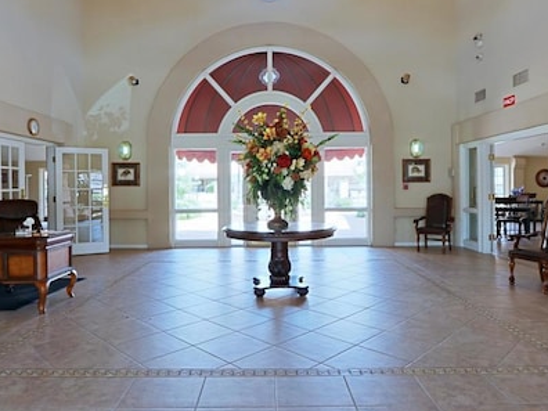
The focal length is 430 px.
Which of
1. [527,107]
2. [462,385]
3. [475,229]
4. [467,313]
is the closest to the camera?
[462,385]

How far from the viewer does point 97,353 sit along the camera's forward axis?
337 centimetres

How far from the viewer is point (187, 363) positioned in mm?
3167

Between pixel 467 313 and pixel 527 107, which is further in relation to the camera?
pixel 527 107

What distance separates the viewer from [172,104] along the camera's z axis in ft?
28.1

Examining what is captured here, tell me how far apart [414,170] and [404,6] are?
331cm

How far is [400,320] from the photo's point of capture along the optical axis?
4.08m

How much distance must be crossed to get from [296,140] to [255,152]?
0.48 m

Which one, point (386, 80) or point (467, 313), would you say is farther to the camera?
point (386, 80)

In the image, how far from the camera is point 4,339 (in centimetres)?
371

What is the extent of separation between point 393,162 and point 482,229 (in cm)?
205

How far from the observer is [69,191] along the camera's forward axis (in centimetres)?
813

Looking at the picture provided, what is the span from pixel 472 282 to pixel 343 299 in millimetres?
1890

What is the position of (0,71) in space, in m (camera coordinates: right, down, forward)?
(-3.87, -1.91, 6.07)

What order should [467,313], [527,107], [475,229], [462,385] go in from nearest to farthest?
[462,385]
[467,313]
[527,107]
[475,229]

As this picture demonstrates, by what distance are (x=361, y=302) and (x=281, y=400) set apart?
2.30 meters

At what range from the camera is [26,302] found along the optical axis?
4.94 meters

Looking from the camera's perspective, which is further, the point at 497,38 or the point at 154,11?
the point at 154,11

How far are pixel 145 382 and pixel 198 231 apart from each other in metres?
6.19

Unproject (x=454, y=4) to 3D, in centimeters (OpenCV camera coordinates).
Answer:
(361, -401, 848)

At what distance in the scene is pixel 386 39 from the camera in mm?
8573

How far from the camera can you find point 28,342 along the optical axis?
11.9ft

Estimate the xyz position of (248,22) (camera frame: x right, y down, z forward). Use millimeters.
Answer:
(-511, -3673, 8548)
